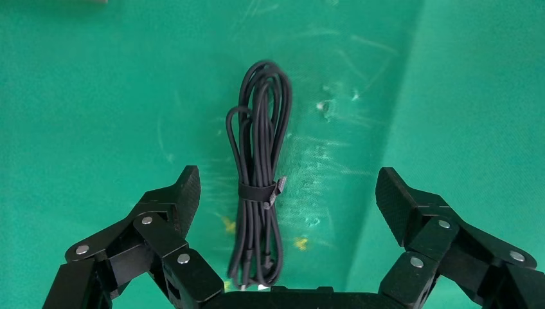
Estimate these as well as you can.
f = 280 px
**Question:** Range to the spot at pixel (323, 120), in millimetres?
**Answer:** Its depth is about 215 mm.

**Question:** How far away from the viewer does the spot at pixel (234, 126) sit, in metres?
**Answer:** That's 0.221 m.

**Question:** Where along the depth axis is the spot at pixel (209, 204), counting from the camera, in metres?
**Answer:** It's 0.240 m away.

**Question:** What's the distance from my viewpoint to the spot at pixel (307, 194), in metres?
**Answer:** Its depth is about 0.228 m.

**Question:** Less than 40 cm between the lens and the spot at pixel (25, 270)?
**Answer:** yes

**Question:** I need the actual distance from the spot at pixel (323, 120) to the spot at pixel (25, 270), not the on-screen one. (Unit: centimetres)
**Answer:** approx 32.5 cm

